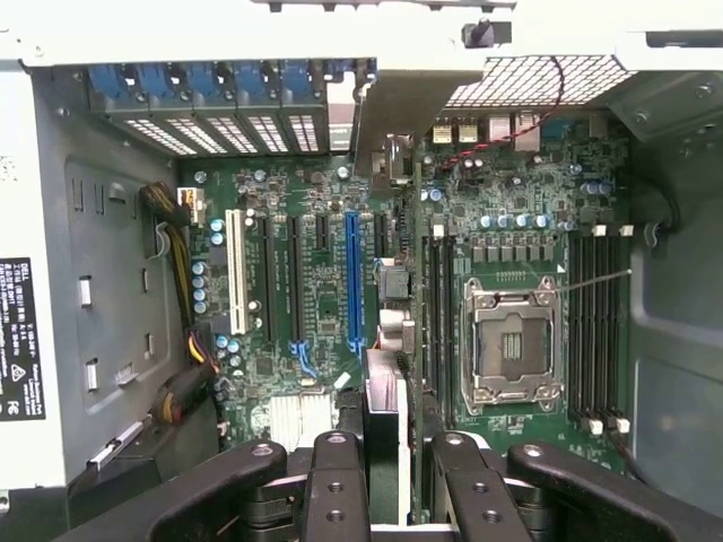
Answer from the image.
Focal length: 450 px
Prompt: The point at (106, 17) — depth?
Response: 16 cm.

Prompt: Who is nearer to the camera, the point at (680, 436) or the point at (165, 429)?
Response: The point at (165, 429).

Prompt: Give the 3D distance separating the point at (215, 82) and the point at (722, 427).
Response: 33 cm.

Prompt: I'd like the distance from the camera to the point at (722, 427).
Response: 26 cm.

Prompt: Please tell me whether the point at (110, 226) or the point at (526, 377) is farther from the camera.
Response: The point at (526, 377).

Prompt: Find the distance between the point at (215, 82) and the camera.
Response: 20 cm.

